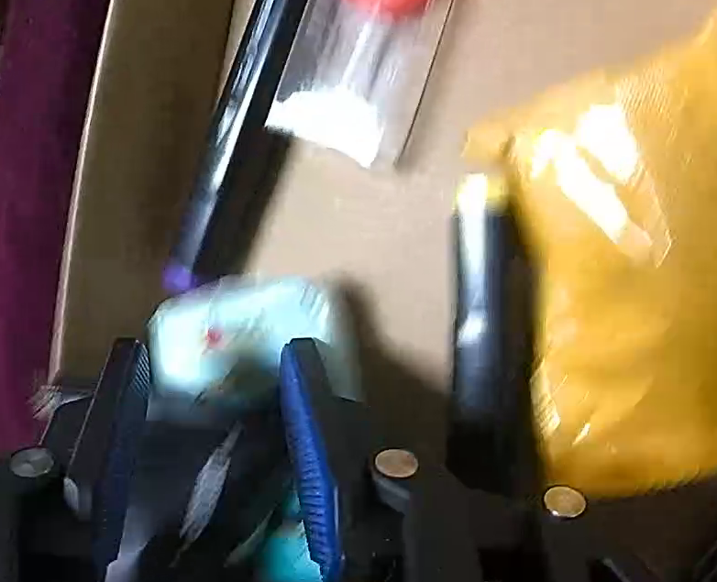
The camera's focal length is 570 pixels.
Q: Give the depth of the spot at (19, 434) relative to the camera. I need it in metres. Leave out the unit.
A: 0.193
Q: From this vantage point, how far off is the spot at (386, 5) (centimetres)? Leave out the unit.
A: 11.2
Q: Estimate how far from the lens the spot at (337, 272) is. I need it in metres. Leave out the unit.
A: 0.133
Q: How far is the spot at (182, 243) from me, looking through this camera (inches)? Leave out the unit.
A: 5.4
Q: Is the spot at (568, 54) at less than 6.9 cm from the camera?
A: no
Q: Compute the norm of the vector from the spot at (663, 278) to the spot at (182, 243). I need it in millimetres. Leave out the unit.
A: 111
